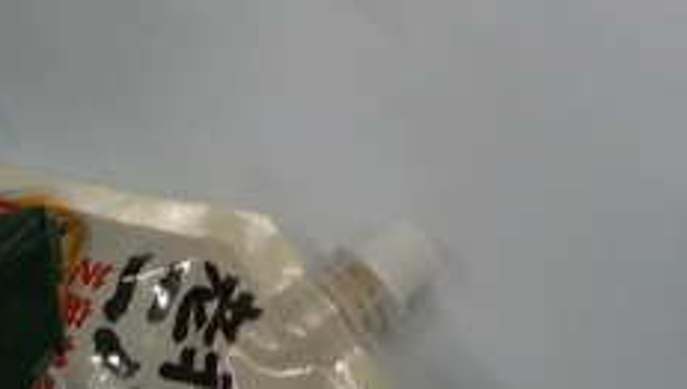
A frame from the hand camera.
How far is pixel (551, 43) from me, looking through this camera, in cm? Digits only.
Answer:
20
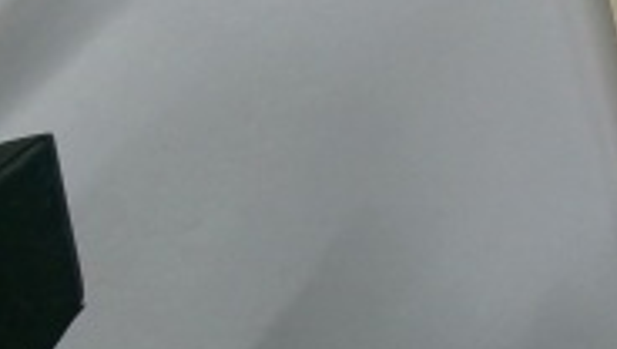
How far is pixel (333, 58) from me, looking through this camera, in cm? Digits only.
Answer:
15
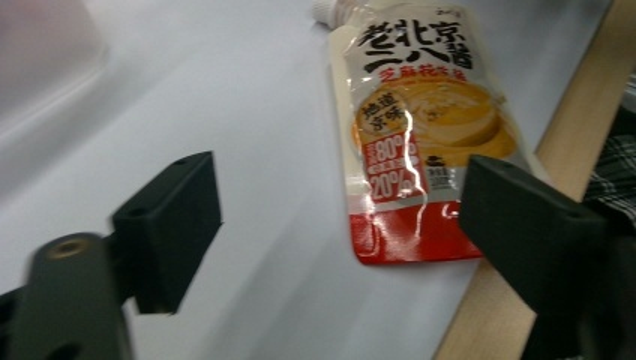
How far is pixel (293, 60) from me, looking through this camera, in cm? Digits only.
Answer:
19
